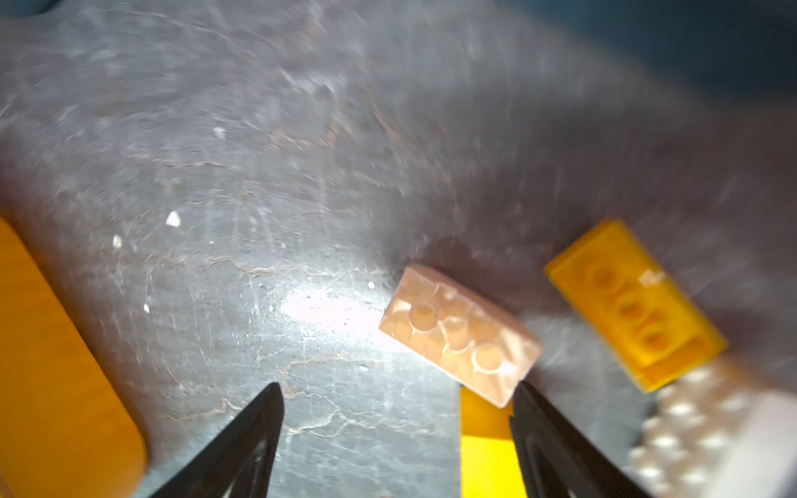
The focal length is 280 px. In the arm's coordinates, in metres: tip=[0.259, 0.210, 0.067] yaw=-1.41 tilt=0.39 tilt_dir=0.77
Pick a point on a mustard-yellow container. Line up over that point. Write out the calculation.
Mustard-yellow container: pixel (70, 436)
Where the gripper would land: (407, 350)
Offset right in the picture ≈ -0.203 m
Offset up in the picture ≈ -0.070 m
Picture right, in the arm's axes = (cos(yaw), sin(yaw)) = (cos(-1.41), sin(-1.41)) = (0.160, -0.987)
Picture up, in the arm's axes = (-sin(yaw), cos(yaw)) = (0.987, 0.160)
Move = offset right · picture right + offset up · picture up = -0.203 · (0.160, -0.987) + (-0.070) · (0.987, 0.160) = (-0.102, 0.189) m
Goal = tip + move = (0.259, 0.210) + (-0.102, 0.189) = (0.157, 0.399) m
Length of the move = √((-0.102)² + 0.189²) = 0.215 m
Lined up already (within 0.02 m)? 0.215 ≥ 0.02, so no
